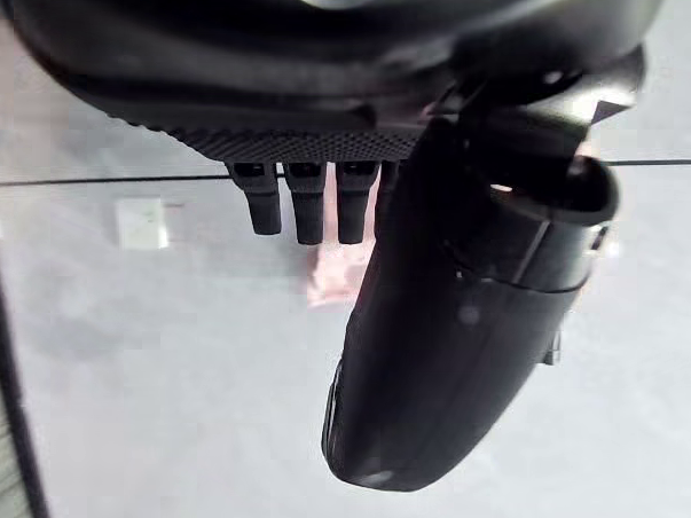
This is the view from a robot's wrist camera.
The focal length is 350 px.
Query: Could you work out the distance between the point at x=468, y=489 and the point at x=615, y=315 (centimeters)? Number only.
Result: 36.7
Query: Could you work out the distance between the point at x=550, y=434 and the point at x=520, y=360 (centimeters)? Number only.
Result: 62.0
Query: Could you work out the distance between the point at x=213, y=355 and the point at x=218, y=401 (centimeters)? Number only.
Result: 8.7
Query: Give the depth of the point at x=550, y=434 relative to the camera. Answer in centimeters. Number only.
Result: 52.8
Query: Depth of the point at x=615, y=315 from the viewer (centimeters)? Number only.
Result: 49.2
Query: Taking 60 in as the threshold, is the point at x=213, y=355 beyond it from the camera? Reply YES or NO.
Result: NO
